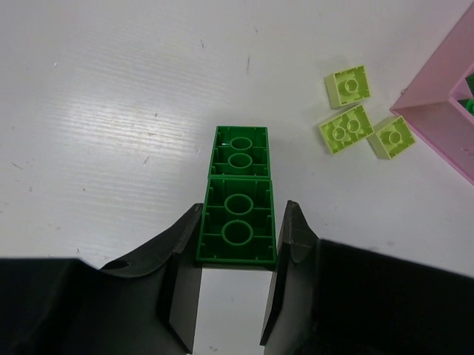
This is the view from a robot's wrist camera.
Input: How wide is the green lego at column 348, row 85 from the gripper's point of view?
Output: 3.6 cm
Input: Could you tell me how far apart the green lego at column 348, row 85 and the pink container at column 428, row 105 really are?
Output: 6.9 cm
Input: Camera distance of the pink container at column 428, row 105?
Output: 24.7 cm
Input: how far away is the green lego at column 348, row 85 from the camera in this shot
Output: 27.0 cm
